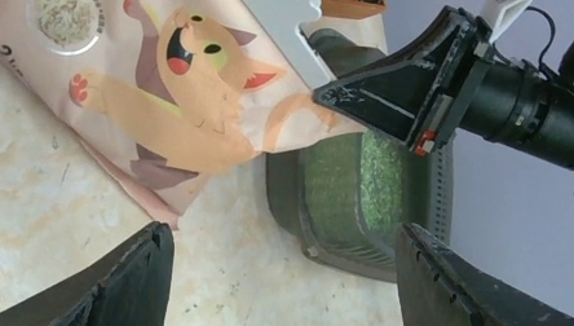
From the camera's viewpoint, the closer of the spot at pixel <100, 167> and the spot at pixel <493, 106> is the spot at pixel <493, 106>.
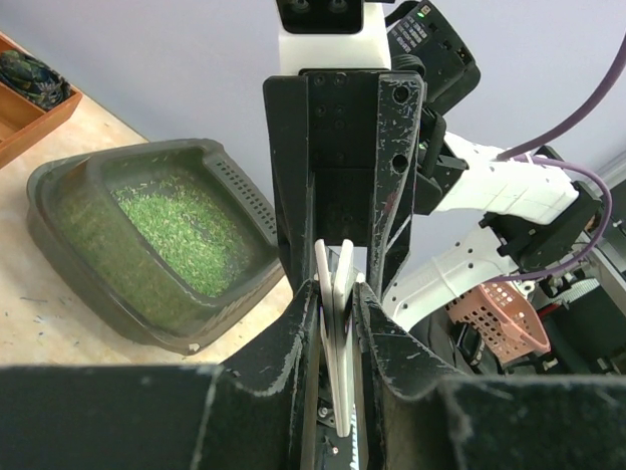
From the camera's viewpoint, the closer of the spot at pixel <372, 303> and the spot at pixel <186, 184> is the spot at pixel <372, 303>.
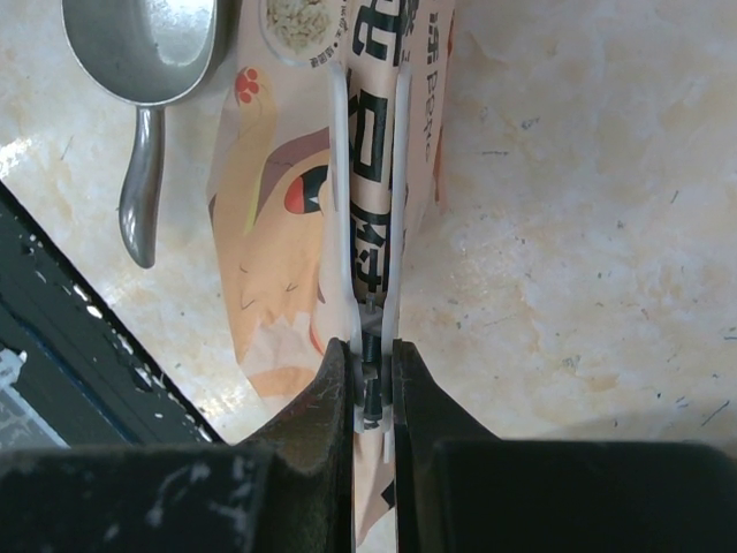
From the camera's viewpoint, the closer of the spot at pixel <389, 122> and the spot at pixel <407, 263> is the spot at pixel <389, 122>.
